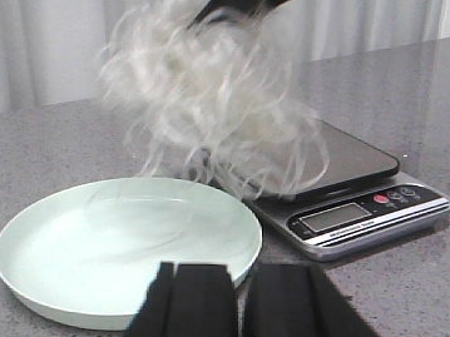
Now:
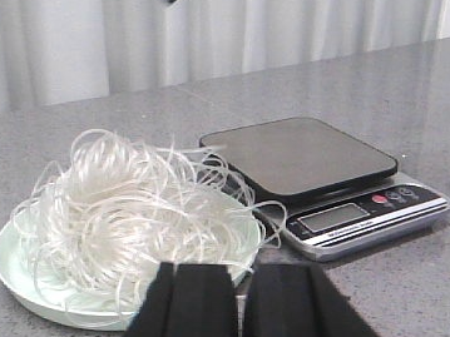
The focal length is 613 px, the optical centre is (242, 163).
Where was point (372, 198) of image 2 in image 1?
[374, 198]
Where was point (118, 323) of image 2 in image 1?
[119, 323]
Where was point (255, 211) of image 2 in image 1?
[256, 210]
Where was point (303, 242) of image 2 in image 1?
[305, 242]
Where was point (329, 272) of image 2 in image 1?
[330, 272]
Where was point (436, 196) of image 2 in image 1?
[438, 195]
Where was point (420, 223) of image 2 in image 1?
[422, 223]
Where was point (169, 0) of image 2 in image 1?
moved
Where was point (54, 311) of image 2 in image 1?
[56, 310]
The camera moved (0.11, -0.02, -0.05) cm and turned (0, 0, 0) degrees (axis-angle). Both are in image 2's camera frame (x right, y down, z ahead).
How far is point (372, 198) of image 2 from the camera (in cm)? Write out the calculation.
In image 1: (374, 198)
Lens distortion: small
With the camera's turn undone = (374, 198) rotated by (0, 0, 0) degrees = (374, 198)
Disparity in x = 374 - 372 = 2 px, too small to triangulate
Estimated depth ≈ 49.1 cm
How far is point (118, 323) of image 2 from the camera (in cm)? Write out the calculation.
In image 1: (119, 323)
Lens distortion: small
With the camera's turn undone = (119, 323) rotated by (0, 0, 0) degrees = (119, 323)
Disparity in x = 119 - 118 = 1 px, too small to triangulate
Estimated depth ≈ 35.7 cm
